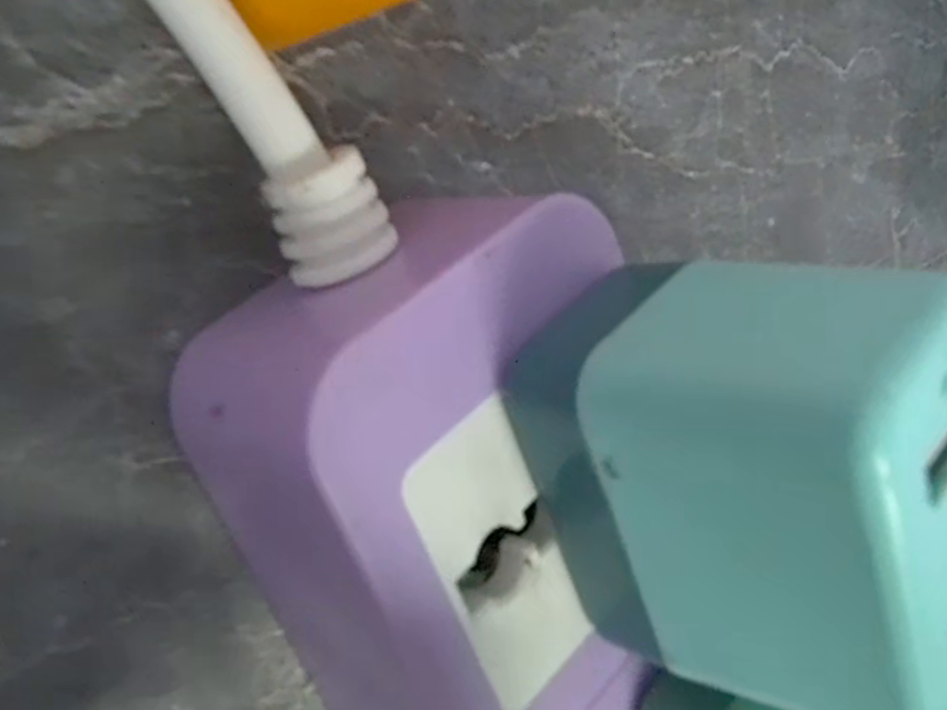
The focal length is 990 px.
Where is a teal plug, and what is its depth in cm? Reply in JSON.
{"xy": [766, 420], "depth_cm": 8.5}
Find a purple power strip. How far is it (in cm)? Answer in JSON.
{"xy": [328, 383], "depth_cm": 9.6}
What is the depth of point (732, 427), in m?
0.087
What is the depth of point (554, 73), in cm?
15.3
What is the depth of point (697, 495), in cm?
9.4
